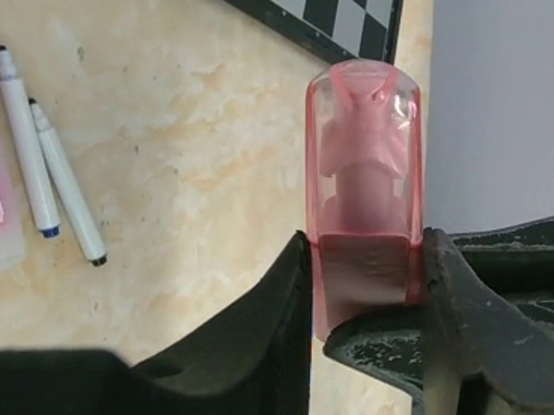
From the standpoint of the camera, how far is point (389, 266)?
0.136 metres

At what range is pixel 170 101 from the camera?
0.364 metres

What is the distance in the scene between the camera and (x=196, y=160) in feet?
1.258

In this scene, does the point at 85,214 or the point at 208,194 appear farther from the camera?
the point at 208,194

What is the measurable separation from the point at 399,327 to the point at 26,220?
0.695 ft

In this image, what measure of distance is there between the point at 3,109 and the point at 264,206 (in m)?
0.183

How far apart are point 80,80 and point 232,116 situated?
105 millimetres

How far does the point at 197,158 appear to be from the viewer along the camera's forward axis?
0.383 m

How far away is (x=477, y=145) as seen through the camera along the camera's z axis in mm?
643

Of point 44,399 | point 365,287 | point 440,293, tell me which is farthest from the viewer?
point 365,287

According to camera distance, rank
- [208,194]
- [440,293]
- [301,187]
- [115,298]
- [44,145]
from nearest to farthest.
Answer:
[440,293] < [44,145] < [115,298] < [208,194] < [301,187]

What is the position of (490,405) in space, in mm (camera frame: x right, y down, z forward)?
(22, 20, 65)

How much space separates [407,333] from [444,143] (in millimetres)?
545

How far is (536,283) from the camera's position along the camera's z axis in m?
0.160

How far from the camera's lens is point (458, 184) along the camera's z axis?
661mm

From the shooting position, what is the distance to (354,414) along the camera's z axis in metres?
0.550

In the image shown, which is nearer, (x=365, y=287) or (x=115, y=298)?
(x=365, y=287)

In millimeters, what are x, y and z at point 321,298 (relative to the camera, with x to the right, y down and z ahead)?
(10, 20, 147)

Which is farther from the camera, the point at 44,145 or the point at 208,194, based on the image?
the point at 208,194

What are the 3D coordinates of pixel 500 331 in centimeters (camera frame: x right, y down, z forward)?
(3.1, 1.7, 8.7)

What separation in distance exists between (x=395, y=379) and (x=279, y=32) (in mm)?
282

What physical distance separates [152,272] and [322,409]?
0.699ft

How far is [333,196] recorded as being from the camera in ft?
0.421
